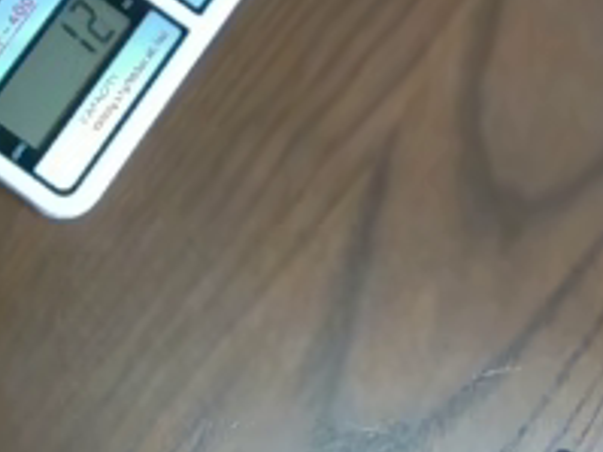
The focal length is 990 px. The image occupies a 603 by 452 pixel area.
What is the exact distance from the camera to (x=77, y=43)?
0.975ft

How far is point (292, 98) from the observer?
0.331m

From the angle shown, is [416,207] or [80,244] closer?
[80,244]

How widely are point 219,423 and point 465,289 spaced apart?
90mm

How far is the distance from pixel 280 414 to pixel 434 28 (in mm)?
139

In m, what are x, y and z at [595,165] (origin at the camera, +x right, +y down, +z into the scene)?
(0.093, -0.020, 0.354)

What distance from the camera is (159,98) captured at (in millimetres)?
305

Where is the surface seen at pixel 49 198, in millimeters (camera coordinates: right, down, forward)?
(-76, -8, 289)

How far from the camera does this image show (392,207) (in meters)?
0.333

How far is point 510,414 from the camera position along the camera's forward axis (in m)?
0.332

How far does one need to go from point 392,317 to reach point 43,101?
12.9cm

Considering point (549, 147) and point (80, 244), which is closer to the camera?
point (80, 244)

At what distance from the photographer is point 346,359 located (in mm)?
321

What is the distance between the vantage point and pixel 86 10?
0.981 feet

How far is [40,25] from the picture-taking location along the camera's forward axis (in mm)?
293

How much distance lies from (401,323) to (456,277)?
24mm

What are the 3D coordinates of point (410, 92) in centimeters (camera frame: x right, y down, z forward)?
(3.4, -4.4, 34.2)

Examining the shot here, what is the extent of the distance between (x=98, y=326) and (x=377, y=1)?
14.4cm

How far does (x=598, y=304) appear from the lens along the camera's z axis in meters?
0.346

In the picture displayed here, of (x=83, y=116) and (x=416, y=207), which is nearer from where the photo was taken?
(x=83, y=116)
